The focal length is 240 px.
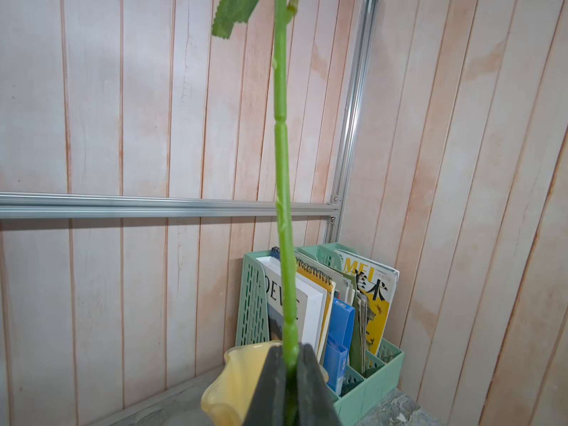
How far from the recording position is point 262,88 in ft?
1.79

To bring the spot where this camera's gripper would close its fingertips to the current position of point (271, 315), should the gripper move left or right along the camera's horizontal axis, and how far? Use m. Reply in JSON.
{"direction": "left", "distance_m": 0.027}

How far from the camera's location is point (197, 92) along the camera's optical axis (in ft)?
1.53

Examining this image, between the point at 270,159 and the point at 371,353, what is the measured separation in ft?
1.63

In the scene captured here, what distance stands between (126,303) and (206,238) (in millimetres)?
182

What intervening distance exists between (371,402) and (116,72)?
75.1 cm

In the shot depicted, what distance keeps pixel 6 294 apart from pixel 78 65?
1.084 feet

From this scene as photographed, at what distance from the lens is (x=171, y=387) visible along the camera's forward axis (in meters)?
0.53

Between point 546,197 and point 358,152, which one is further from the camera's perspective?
point 358,152

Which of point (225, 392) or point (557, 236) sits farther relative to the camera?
point (557, 236)

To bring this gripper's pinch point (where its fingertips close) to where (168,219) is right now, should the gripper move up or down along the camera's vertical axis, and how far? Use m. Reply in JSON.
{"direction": "up", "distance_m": 0.040}

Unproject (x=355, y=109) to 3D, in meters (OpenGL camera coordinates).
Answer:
(0.211, 0.285, -0.704)

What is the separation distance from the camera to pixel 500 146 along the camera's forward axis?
481 mm

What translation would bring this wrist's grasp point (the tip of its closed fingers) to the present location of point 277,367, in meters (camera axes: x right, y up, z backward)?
(-0.005, 0.005, 0.016)

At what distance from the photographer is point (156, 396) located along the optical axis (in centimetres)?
49.2

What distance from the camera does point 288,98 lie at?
59.3 cm

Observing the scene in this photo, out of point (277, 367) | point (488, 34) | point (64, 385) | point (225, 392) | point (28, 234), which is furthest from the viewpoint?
point (488, 34)

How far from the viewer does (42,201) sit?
1.099ft

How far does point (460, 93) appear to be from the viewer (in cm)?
53.2

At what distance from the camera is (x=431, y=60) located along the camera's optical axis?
1.888ft

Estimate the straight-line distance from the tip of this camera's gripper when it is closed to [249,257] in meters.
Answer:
0.44

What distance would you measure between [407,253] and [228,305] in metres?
0.48

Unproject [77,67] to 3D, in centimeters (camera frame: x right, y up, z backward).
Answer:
(-30.1, 20.0, -36.1)

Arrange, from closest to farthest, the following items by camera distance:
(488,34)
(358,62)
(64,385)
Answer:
(64,385) < (488,34) < (358,62)

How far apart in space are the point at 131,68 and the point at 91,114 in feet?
0.31

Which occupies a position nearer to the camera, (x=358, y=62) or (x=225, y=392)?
(x=225, y=392)

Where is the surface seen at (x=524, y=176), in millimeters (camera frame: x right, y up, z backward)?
(469, 66, -453)
